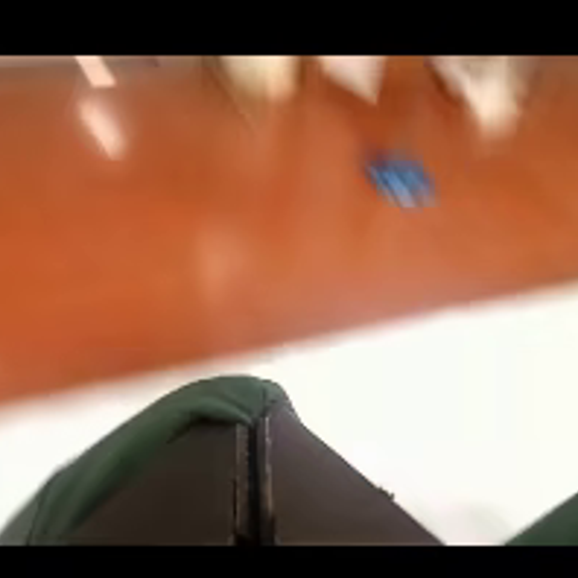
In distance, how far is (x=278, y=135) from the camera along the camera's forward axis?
1.22m

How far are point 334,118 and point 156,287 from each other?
54.7 centimetres

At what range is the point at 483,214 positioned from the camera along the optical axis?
114.3 cm

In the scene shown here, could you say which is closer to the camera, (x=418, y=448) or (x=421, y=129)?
(x=418, y=448)

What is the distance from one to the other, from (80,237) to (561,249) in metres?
0.72

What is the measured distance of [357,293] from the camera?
97.2cm

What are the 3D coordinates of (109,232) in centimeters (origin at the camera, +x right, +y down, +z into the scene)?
(-25.1, -8.0, 97.4)

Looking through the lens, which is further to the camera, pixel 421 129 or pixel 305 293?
pixel 421 129

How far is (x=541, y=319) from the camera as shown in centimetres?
98.6

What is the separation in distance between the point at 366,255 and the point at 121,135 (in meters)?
0.45

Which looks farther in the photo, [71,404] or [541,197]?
[541,197]

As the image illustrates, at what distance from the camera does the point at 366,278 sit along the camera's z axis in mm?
995

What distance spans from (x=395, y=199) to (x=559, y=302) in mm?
294

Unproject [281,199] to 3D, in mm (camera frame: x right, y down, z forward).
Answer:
(-11, -138, 1090)

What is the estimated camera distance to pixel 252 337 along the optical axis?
88.0 cm

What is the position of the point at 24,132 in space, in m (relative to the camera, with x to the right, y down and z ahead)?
(-0.420, -0.249, 1.107)

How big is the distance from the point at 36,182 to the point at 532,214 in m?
0.78

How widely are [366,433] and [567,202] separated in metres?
0.63

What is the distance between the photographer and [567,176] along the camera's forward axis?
1.26 meters

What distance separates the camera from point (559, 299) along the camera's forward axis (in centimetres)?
102.3

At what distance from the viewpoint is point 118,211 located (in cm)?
100.6
